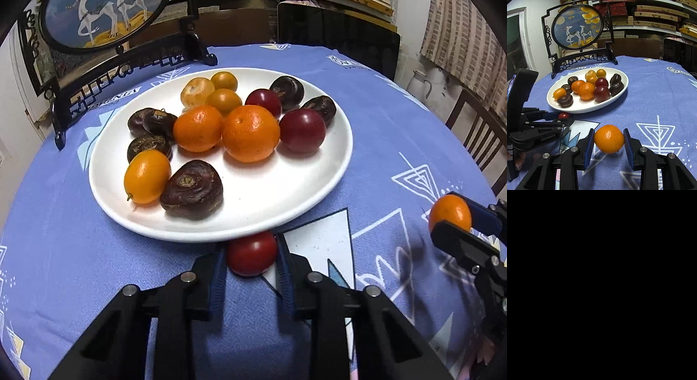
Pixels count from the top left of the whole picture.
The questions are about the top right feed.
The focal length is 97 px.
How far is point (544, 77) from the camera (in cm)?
50.9
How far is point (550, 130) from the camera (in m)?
0.119
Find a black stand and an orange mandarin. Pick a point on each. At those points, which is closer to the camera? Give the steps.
Black stand: pixel (577, 31), depth ≈ 40.1 cm
Orange mandarin: pixel (608, 138), depth ≈ 10.2 cm
Comparison: 10.2 < 40.1
Closer: orange mandarin
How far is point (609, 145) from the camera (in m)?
0.100
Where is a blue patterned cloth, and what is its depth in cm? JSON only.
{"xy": [663, 97], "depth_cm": 24.4}
